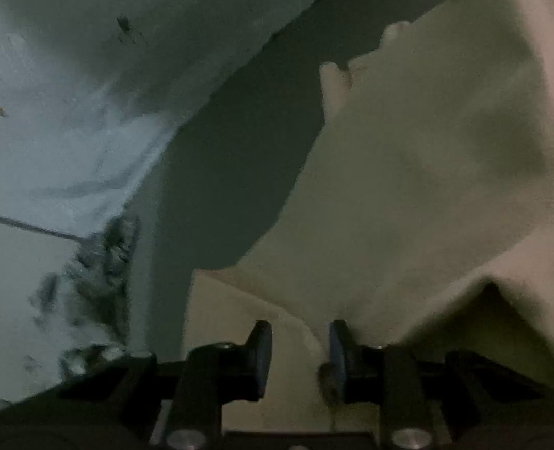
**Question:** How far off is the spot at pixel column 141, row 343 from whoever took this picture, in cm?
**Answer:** approx. 45.8 cm

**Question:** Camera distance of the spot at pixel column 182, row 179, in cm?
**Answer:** approx. 48.4 cm

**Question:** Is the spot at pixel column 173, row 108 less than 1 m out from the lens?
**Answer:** yes

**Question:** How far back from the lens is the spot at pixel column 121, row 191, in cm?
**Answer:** approx. 72.4 cm

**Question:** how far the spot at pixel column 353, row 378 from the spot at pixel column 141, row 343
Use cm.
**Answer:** approx. 43.6 cm

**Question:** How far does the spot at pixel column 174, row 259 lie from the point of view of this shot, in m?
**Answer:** approx. 0.429 m

